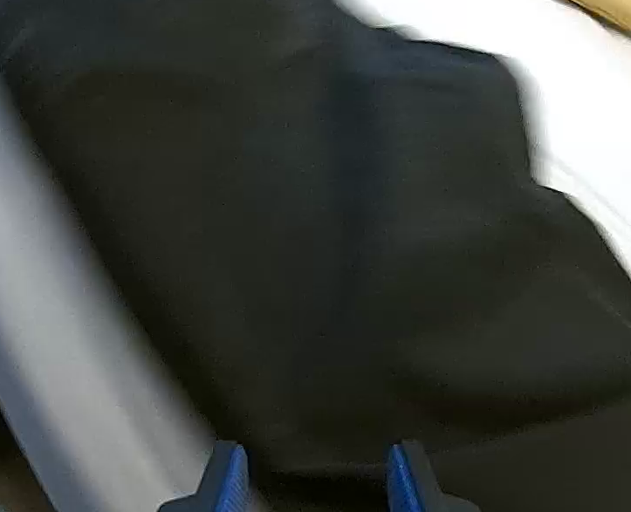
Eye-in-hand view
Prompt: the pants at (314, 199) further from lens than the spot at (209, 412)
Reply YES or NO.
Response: YES

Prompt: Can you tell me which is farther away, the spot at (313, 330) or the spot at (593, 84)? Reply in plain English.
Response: Probably the spot at (593, 84).

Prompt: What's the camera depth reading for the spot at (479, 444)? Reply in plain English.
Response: It's about 151 mm away.

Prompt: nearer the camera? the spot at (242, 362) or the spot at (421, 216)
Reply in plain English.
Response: That would be the spot at (242, 362).

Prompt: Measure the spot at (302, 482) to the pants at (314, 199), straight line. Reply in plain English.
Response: 107 mm

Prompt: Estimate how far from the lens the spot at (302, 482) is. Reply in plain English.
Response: It's roughly 153 mm from the lens.

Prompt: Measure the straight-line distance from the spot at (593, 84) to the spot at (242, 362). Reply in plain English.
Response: roughly 610 mm

